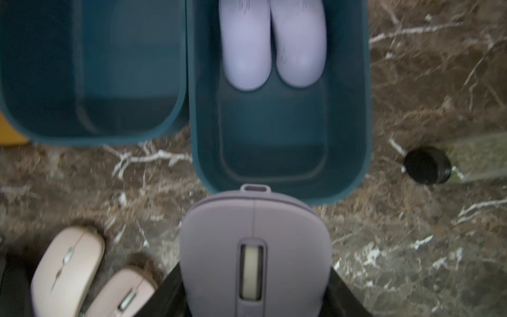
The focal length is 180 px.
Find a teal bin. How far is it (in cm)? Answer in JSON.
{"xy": [282, 136], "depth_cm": 22.3}
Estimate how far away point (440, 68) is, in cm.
23.4
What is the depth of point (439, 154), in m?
0.193
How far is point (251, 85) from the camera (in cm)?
20.9
